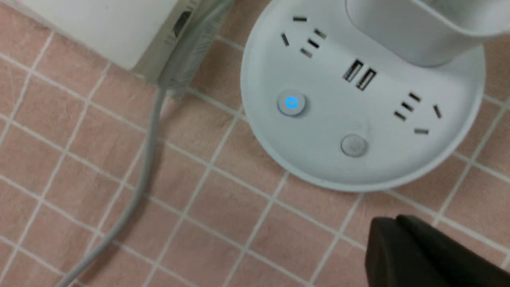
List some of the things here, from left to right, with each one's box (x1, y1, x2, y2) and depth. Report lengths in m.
1. white plastic box: [6, 0, 202, 82], 0.205 m
2. gray cable: [56, 0, 233, 287], 0.226 m
3. round white power strip: [241, 0, 485, 192], 0.201 m

